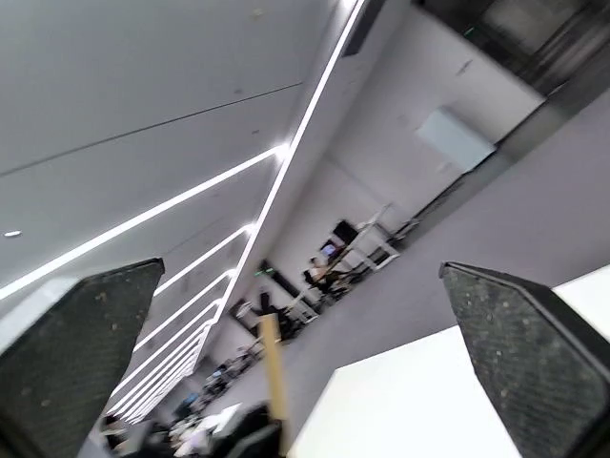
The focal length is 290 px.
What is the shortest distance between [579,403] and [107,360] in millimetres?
95

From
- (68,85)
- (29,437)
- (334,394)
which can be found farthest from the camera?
(68,85)

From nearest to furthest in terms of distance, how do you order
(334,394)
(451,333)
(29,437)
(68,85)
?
1. (29,437)
2. (451,333)
3. (334,394)
4. (68,85)

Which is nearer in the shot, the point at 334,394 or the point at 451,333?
the point at 451,333

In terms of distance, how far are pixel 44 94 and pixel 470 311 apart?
2.10 m

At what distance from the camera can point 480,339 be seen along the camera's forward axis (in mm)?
76

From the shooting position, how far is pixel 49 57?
136.4 cm

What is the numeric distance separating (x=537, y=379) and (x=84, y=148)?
2363mm

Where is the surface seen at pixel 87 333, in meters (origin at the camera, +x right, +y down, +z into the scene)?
(-0.046, 0.018, 0.061)

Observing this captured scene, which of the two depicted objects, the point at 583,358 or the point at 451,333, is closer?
the point at 583,358

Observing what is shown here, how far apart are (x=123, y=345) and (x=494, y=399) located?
0.10 m

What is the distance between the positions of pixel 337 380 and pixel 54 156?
2.04 metres

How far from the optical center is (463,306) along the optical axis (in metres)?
0.08

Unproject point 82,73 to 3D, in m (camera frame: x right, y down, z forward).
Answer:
(-1.180, -0.920, 1.531)

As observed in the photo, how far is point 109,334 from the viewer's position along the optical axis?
0.224 ft

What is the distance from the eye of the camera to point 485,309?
0.07 meters

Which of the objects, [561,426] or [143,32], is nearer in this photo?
[561,426]

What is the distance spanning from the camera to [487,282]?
0.07 m

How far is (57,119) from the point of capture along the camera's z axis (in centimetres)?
158.9

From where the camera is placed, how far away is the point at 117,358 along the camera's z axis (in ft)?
0.24

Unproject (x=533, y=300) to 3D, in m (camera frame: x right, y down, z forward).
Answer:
(0.048, 0.011, 0.060)

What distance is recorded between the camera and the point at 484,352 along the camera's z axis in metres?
0.07

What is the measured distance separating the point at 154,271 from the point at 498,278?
97 millimetres
